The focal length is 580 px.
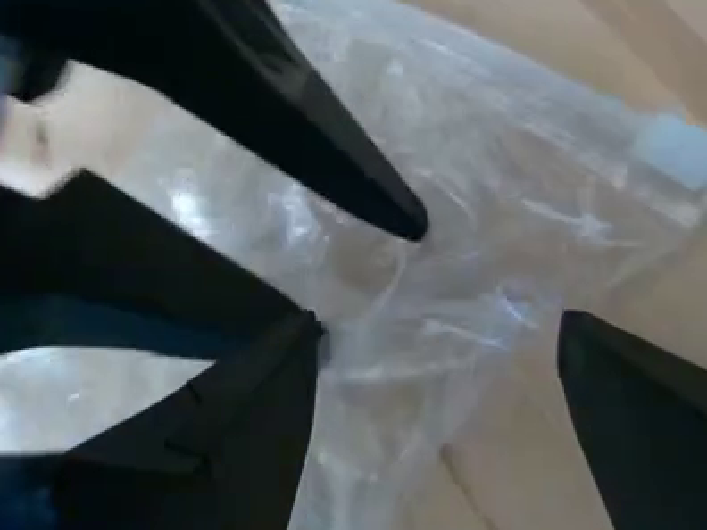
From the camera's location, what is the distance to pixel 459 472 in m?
0.120

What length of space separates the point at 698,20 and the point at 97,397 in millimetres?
220

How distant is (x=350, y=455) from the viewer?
0.140 meters

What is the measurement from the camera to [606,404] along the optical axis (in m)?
0.085

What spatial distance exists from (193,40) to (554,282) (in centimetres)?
8.0

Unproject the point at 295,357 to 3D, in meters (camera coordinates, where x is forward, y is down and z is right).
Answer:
(0.083, 0.013, -0.008)

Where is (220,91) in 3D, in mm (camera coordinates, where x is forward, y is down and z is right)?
(95, -29, -22)

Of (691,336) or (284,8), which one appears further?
(284,8)

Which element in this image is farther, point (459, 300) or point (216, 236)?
point (216, 236)

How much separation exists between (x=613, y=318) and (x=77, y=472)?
0.312 feet

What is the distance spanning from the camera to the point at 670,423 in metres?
0.069

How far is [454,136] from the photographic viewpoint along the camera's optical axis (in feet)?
0.451

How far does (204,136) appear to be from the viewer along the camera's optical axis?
0.208 metres

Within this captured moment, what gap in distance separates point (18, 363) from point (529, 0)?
26.0cm

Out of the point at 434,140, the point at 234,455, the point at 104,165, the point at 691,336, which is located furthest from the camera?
the point at 104,165

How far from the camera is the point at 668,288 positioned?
3.95 inches

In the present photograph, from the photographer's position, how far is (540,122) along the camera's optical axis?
12.3 cm

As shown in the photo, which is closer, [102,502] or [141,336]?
[102,502]

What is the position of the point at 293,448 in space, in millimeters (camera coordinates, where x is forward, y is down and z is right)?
(85, 26, -8)

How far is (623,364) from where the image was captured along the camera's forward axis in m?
0.080

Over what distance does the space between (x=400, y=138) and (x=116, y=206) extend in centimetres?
7.0

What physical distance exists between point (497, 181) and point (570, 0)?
44mm

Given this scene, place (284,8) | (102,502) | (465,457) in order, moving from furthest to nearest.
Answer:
(284,8) > (465,457) > (102,502)
